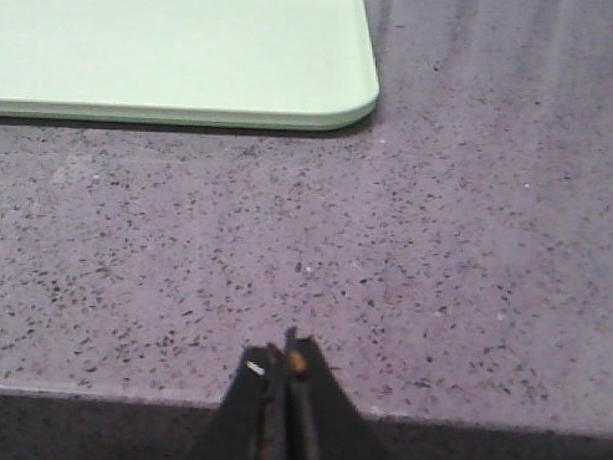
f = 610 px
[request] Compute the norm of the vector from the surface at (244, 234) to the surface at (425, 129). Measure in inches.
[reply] 5.0 inches
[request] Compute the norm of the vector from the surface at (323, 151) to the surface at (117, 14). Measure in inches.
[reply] 9.3 inches
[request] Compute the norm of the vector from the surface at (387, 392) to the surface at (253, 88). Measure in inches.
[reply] 8.4 inches
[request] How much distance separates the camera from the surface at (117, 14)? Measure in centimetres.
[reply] 43.7 centimetres
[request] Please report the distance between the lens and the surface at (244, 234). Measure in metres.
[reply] 0.234 metres
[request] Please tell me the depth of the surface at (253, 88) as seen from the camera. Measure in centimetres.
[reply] 34.2 centimetres
